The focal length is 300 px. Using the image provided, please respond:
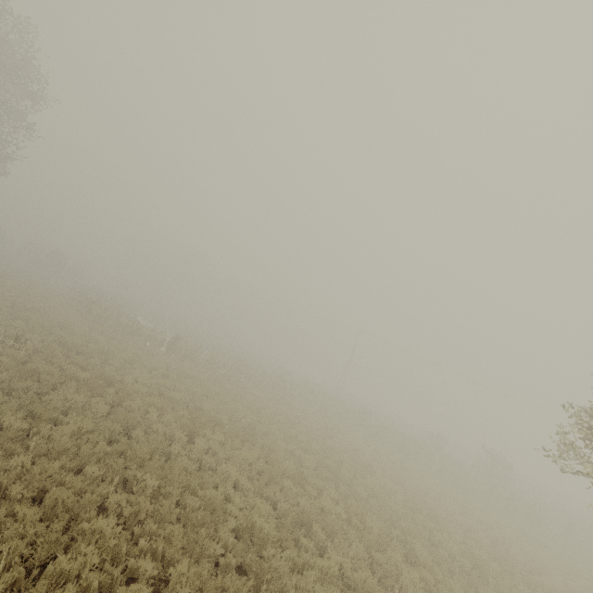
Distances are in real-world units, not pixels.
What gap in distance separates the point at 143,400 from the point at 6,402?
4.88 m

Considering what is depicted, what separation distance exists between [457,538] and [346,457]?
5.91 m

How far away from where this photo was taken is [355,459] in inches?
691

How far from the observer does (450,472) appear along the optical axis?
22828 millimetres

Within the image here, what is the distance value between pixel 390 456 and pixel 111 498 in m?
20.0

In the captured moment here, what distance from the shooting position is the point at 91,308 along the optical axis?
24.1m

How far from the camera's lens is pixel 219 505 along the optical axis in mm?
7488

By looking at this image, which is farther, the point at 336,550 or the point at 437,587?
the point at 437,587

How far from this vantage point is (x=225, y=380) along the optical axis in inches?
911

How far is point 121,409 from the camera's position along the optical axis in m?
10.7

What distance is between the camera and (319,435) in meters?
18.8

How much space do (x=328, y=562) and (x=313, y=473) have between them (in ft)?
17.3

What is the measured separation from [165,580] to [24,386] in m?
7.36

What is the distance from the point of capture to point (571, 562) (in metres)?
15.4

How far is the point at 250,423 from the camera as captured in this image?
1565cm

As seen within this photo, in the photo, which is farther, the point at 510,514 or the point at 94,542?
the point at 510,514

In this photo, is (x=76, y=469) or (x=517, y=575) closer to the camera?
(x=76, y=469)

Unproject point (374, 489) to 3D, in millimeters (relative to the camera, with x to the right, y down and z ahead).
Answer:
(3635, 8969, 13766)

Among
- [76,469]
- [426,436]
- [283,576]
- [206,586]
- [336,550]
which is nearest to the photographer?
[206,586]

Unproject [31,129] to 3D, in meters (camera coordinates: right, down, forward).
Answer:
(-19.03, -11.99, 21.25)

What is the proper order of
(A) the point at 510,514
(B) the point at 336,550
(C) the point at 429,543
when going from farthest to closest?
(A) the point at 510,514
(C) the point at 429,543
(B) the point at 336,550

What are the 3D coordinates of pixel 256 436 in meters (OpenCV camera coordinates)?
(-1.91, 6.64, 14.02)
